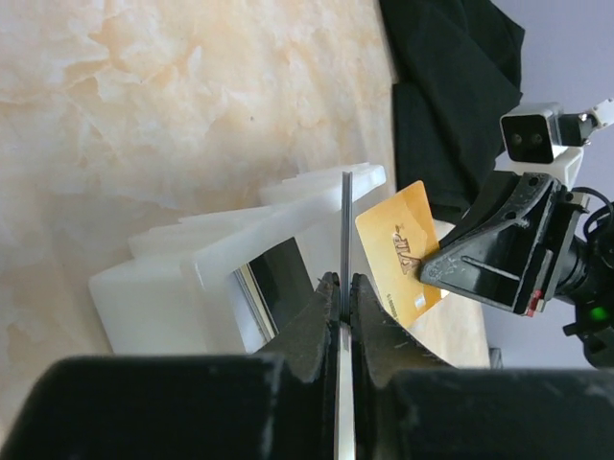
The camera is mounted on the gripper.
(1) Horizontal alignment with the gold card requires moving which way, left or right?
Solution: Should be right.
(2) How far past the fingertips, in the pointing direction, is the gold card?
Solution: Looks like 3.2 inches.
